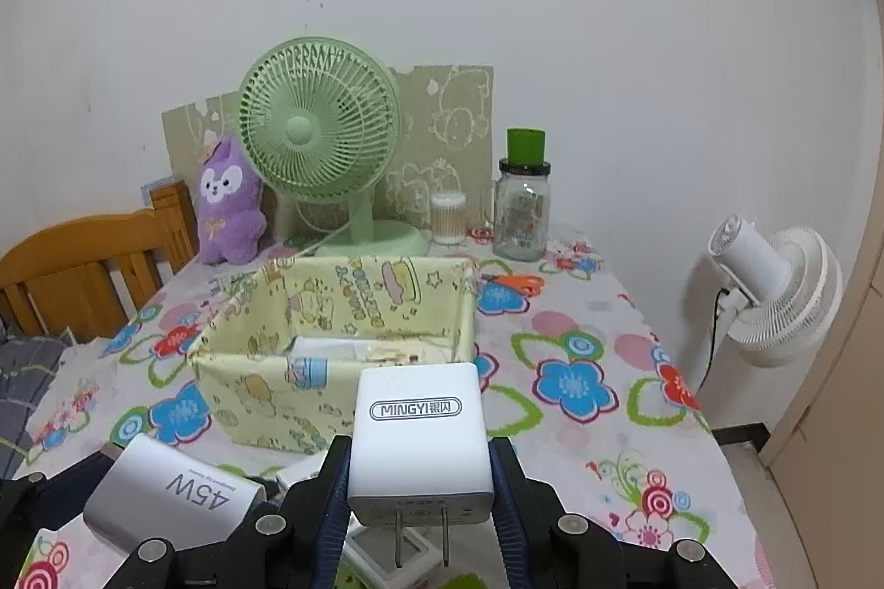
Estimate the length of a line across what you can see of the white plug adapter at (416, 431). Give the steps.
Actual size ≈ 5.0 cm
Endpoints: (413, 365), (422, 526)
Size in the image = √((422 - 413)² + (526 - 365)²) = 161 px
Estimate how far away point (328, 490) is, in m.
0.092
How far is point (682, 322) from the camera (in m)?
0.785
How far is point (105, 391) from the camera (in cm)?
36.9
